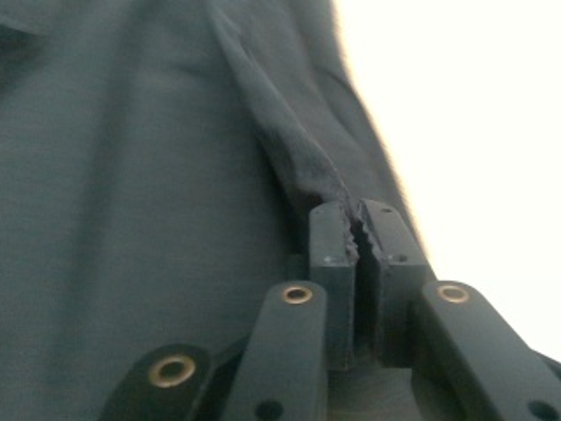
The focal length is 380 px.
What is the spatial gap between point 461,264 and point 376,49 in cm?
16.1

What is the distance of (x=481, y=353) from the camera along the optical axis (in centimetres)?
5.6

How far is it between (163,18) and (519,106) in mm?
236

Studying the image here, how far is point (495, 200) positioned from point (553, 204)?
0.04 metres

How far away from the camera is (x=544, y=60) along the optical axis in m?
0.26

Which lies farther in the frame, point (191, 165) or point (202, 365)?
point (191, 165)

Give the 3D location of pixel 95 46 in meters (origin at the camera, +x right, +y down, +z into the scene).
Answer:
(-0.107, -0.096, 0.232)

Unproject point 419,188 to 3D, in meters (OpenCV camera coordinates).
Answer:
(0.081, -0.013, 0.214)

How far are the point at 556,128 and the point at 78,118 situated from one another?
0.29m

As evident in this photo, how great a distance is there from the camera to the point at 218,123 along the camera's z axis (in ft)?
0.71

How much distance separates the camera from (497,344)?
0.06m

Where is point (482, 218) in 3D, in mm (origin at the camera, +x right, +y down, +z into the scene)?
(114, 4, 205)

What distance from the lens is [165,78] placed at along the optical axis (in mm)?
227

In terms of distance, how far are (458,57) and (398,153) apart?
100 mm

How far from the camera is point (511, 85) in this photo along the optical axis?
248mm

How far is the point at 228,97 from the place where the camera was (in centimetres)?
22.1

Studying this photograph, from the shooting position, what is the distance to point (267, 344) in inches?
2.47

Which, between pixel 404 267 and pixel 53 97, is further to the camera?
pixel 53 97

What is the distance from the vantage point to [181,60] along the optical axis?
0.759 ft

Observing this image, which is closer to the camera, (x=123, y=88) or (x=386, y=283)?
(x=386, y=283)

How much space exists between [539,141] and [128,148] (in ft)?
0.80
